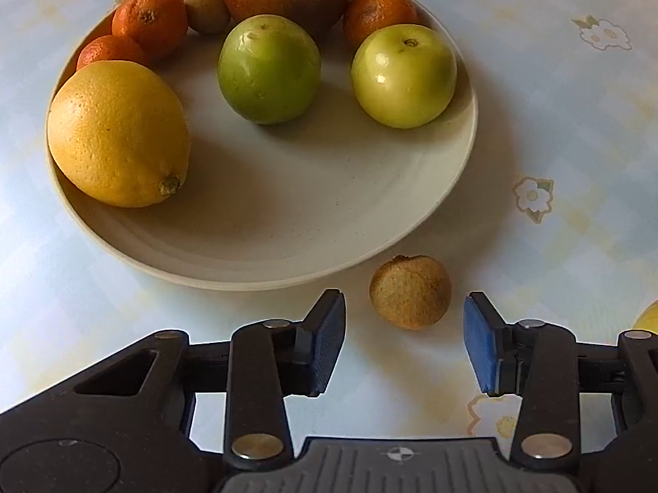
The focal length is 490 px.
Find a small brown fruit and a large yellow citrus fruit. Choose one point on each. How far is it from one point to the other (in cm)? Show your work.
Small brown fruit: pixel (409, 291), depth ≈ 16.1 cm
Large yellow citrus fruit: pixel (117, 134), depth ≈ 14.6 cm
Difference in the image plane ≈ 11.2 cm
Depth difference = 16.1 - 14.6 = 1.5 cm
Straight-line distance = sqrt(difference in the image plane^2 + depth difference^2) = sqrt(11.2^2 + 1.5^2) = 11.3 cm
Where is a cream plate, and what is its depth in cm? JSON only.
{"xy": [292, 202], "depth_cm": 19.3}
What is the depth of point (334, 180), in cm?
20.1
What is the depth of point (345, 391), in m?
0.161
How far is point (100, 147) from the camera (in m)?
0.143
